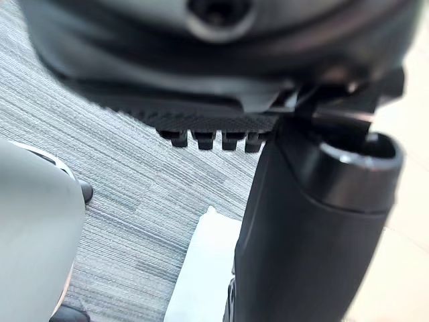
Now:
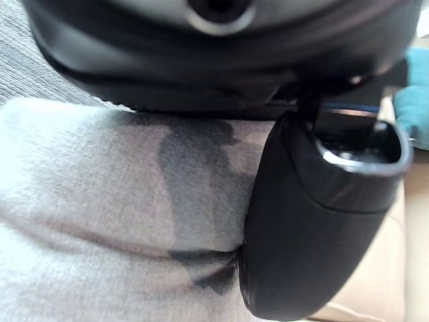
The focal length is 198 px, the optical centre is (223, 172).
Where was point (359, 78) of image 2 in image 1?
on the gripper
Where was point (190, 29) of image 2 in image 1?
on the gripper
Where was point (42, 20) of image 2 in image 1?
on the gripper
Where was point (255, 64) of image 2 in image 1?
on the gripper
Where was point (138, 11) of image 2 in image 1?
on the gripper
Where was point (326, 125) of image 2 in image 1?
on the gripper
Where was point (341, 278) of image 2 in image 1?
on the gripper
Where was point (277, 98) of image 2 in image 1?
on the gripper
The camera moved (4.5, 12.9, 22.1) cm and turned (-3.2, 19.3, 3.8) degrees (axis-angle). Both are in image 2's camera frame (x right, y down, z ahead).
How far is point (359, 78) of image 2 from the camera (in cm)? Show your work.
Same point in image 1: it moves with the camera, so can't triangulate
Estimated depth ≈ 4.7 cm
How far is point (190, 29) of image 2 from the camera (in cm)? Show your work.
Same point in image 1: it moves with the camera, so can't triangulate
Estimated depth ≈ 3.9 cm
